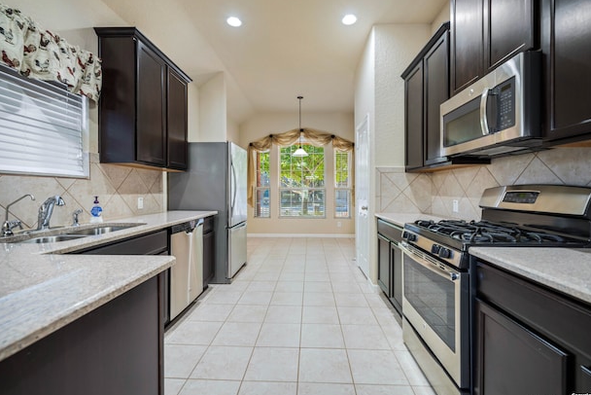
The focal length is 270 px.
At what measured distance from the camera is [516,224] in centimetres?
158

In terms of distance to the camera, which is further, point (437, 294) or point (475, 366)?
point (437, 294)

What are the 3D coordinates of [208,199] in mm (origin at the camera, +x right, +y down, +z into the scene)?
(-1072, 31, 3377)

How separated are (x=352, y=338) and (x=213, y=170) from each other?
2391 mm

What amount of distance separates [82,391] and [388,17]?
3.66 metres

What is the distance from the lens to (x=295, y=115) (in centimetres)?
674

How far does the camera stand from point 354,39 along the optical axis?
3.38 metres

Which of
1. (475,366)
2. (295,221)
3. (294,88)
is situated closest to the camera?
(475,366)

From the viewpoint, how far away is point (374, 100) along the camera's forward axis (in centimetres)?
304

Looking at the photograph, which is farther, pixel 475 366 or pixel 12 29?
pixel 12 29

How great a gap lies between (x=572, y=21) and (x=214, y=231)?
3.31m

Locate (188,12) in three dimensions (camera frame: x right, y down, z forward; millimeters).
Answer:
(-1137, -1965, 2901)

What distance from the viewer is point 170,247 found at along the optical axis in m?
2.33

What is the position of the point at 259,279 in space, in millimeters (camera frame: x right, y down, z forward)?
(-470, 1068, 3533)

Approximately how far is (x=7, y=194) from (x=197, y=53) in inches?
108

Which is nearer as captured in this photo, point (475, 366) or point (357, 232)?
point (475, 366)

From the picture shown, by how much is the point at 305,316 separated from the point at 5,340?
2.27 meters

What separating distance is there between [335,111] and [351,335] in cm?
546

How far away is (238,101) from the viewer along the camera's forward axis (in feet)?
18.1

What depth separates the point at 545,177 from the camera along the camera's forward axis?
1.49 metres

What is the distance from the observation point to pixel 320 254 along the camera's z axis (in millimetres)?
4938

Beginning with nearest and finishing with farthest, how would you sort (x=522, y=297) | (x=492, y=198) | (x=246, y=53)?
(x=522, y=297) < (x=492, y=198) < (x=246, y=53)

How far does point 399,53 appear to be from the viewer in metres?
3.05
